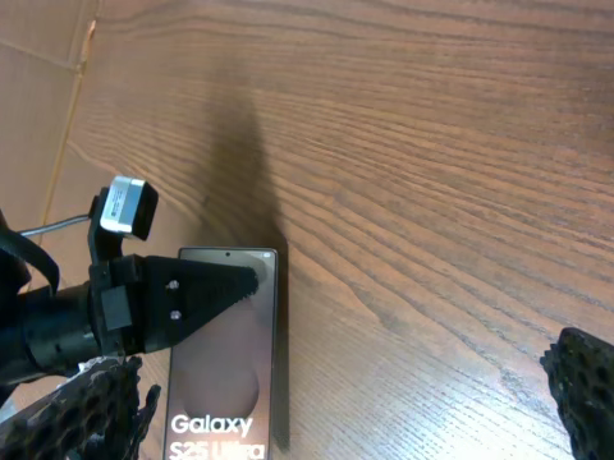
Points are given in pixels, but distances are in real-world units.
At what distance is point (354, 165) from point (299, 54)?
4.83 inches

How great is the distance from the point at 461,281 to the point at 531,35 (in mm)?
146

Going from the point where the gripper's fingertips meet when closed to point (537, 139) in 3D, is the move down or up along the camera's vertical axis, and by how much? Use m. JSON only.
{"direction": "up", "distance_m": 0.084}

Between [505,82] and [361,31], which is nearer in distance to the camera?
[505,82]

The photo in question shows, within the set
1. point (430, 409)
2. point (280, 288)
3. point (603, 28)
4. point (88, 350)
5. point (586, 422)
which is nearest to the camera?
point (586, 422)

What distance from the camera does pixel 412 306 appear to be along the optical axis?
25.8 cm

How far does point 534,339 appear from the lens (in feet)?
0.685

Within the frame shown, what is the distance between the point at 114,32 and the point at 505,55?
0.596m

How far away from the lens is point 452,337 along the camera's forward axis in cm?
23.8

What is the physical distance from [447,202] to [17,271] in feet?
0.955

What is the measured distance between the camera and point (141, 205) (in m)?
0.319

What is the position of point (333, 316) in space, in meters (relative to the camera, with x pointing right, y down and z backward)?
(0.019, 0.062, -0.298)

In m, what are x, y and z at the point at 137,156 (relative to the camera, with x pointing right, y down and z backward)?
(-0.212, -0.093, -0.532)

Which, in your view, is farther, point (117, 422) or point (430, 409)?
point (430, 409)

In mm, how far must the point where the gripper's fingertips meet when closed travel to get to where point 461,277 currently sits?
168

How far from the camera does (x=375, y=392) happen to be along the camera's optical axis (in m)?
0.268

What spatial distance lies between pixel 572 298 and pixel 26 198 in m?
0.789

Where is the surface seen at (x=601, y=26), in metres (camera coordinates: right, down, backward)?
(0.152, -0.105, -0.203)

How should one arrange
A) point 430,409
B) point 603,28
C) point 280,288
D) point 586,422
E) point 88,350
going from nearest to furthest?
point 586,422
point 603,28
point 430,409
point 88,350
point 280,288

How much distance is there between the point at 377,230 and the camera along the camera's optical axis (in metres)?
0.281

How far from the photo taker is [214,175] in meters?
0.415

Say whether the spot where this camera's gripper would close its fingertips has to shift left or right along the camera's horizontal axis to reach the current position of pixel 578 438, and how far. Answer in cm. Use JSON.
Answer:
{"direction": "right", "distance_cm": 5.1}

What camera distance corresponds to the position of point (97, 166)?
2.003 feet

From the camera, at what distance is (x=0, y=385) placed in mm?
290

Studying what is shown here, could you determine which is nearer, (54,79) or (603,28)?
(603,28)

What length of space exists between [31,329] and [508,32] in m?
0.356

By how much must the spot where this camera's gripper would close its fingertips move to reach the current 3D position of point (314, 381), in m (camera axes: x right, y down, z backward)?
(0.001, 0.076, -0.208)
